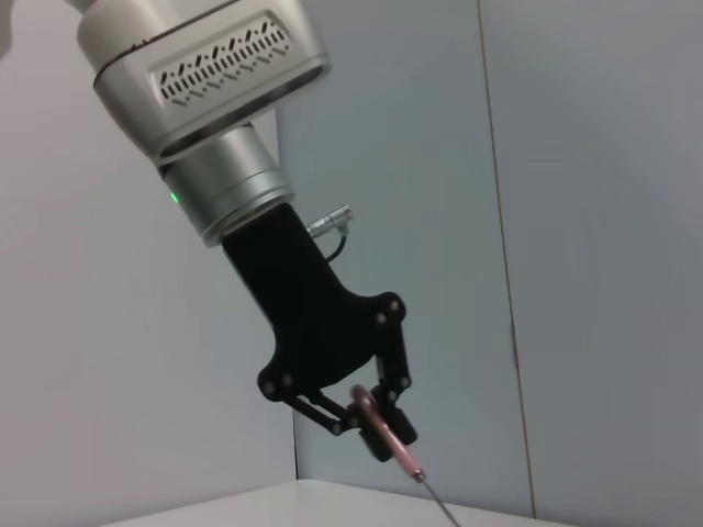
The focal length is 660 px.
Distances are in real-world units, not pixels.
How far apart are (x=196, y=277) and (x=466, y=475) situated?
0.45m

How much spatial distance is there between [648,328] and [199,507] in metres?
0.57

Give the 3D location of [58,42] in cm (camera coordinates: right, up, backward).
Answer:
(-38.3, 28.4, -85.7)

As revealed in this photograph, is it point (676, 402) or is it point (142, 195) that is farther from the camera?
point (142, 195)

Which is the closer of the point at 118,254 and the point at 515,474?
the point at 515,474

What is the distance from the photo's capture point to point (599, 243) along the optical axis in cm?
65.4

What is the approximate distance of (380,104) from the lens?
0.88 metres

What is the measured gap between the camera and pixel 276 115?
1.06 m

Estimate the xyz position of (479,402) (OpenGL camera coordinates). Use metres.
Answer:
(0.137, -0.157, -0.759)

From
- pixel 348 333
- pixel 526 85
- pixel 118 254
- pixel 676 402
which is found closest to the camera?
pixel 348 333

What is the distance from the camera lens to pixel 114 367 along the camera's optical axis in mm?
845

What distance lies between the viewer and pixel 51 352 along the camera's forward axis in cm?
80.1

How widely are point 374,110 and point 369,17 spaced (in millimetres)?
127

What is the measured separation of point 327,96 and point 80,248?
15.63 inches

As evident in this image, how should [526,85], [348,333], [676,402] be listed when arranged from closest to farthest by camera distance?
[348,333]
[676,402]
[526,85]

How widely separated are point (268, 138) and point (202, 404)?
41.8cm

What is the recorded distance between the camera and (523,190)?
719 mm

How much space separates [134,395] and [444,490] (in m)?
0.41

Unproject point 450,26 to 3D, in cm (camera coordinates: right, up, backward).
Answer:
(10.9, 28.4, -79.8)

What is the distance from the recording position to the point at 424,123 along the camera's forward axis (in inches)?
32.51

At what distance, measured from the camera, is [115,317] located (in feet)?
2.80

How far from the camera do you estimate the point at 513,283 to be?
727 millimetres

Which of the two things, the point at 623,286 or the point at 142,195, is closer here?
the point at 623,286
